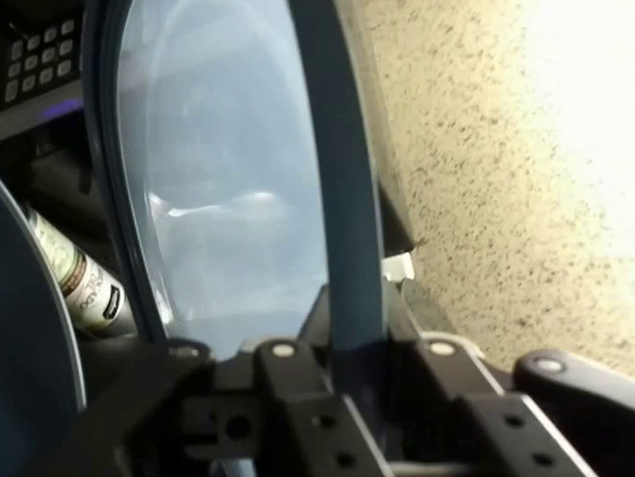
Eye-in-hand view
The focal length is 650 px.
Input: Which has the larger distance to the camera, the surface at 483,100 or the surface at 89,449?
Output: surface at 483,100
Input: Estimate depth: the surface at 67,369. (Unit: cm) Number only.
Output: 31.5
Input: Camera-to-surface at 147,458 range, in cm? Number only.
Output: 9.5
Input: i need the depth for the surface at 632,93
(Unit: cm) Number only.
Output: 69.9
